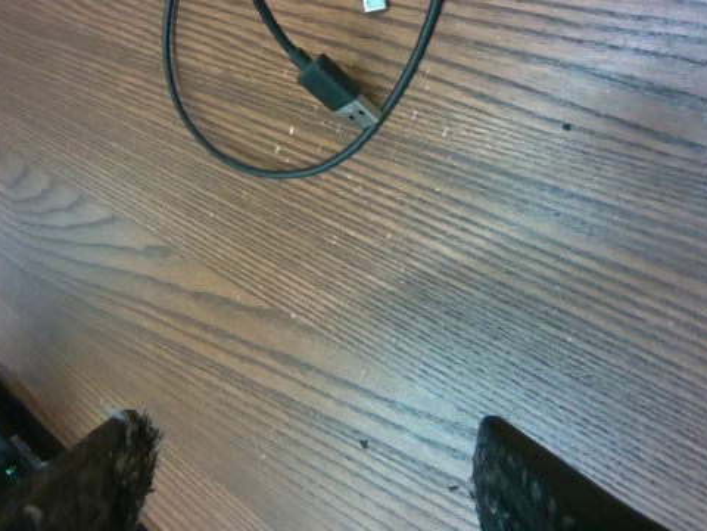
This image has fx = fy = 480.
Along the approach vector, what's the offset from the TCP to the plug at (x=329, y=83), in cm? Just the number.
10.1
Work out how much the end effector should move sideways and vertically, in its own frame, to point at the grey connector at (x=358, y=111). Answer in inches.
right by 0.5 / up by 2.0
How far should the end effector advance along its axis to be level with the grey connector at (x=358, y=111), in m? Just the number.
0.105
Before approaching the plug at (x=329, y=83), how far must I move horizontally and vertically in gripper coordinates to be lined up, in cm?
right by 0.3 / up by 5.9
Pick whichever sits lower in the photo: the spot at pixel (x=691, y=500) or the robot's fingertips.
The spot at pixel (x=691, y=500)
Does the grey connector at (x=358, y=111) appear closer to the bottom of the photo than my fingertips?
No
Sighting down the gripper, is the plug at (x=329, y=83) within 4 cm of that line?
No
